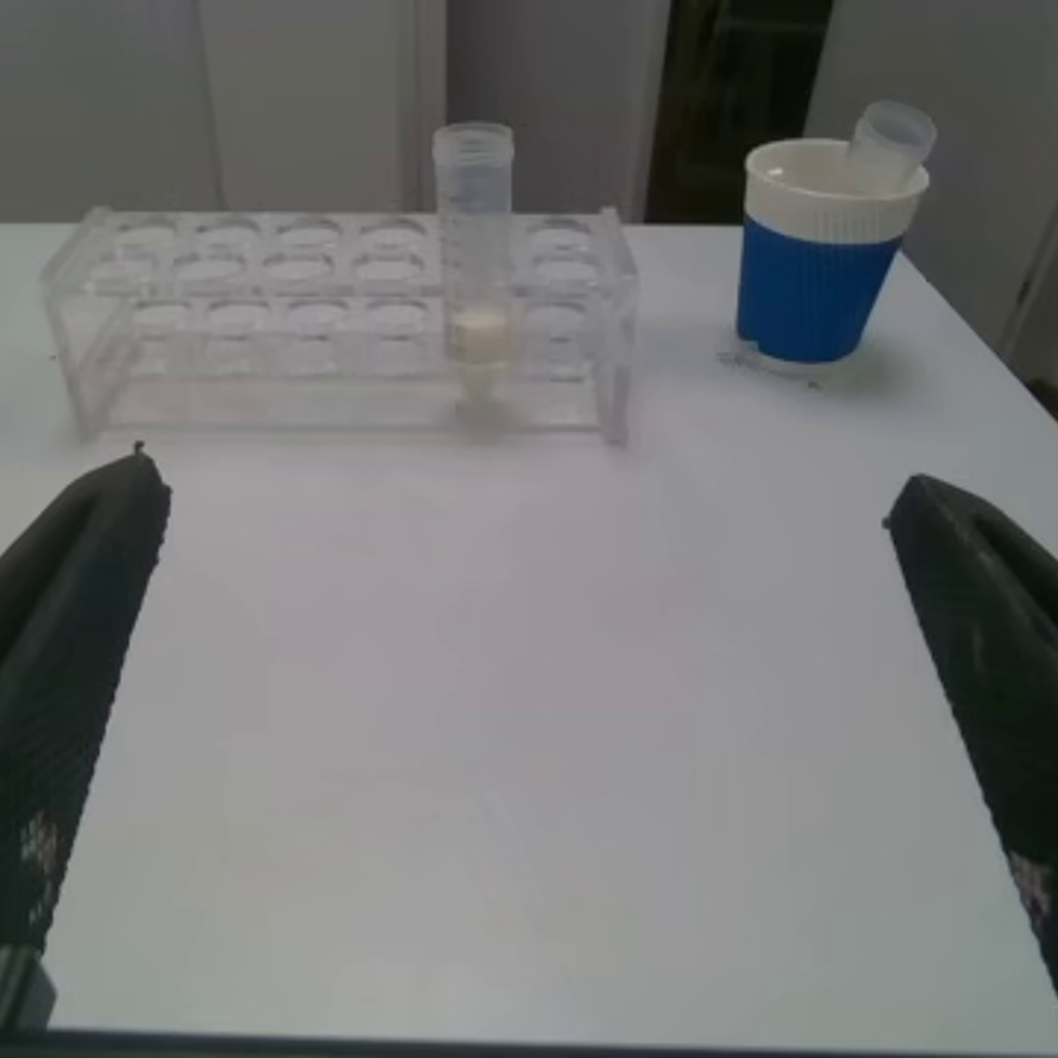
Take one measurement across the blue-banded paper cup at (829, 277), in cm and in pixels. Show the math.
Real size ≈ 10.5 cm
Endpoints: (823, 367), (839, 142)
Apparent size = √((839 − 823)² + (367 − 142)²) = 226 px
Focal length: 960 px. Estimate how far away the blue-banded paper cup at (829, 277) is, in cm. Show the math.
Distance = focal length × real size / apparent size = 960 × 10.5 / 226 = 44.6 cm
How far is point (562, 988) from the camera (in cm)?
23.3
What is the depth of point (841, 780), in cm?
27.9
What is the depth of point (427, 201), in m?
1.12
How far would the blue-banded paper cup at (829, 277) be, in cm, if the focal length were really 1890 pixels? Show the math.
Distance = focal length × real size / apparent size = 1890 × 10.5 / 226 = 87.8 cm
